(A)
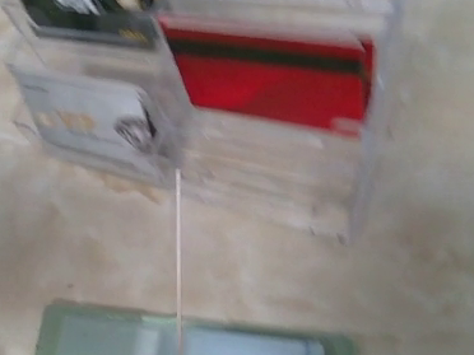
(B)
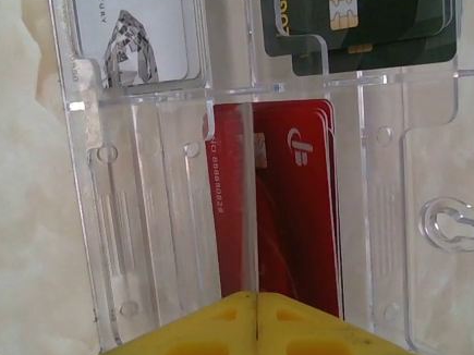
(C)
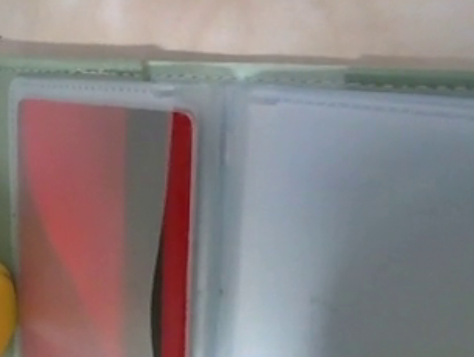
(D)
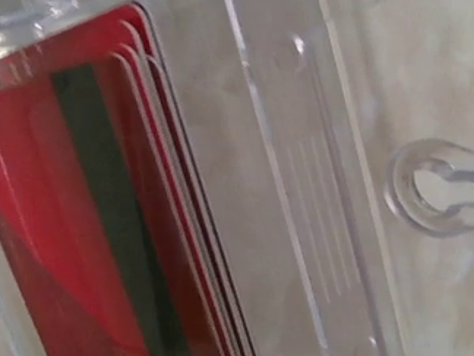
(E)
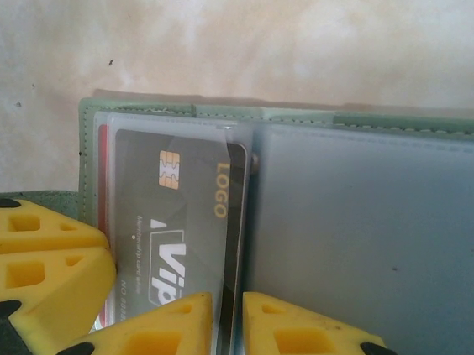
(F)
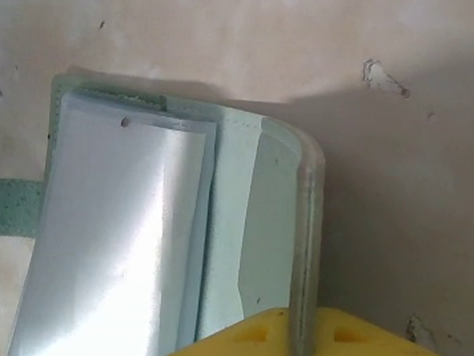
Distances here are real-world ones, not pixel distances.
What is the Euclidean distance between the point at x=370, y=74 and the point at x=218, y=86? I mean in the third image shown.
Around 1 in.
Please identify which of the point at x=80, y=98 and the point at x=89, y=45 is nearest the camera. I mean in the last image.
The closer one is the point at x=80, y=98.
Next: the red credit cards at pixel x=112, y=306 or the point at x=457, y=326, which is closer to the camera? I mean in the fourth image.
Closer: the red credit cards at pixel x=112, y=306
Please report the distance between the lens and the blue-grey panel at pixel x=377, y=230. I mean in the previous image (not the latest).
It's roughly 3 in from the lens.
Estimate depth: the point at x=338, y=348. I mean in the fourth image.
That's 8 in.
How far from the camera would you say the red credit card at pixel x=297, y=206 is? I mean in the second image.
5 in, roughly.
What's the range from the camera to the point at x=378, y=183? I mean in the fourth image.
9 in from the camera.
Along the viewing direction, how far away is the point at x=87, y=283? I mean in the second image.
I'd say 6 in.
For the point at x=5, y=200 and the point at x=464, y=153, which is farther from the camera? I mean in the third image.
That would be the point at x=5, y=200.
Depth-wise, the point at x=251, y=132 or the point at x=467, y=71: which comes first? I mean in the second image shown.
The point at x=251, y=132, I think.
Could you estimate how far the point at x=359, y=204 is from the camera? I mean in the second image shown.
I'd estimate 9 in.
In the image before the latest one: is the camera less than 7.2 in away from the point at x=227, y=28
Yes.
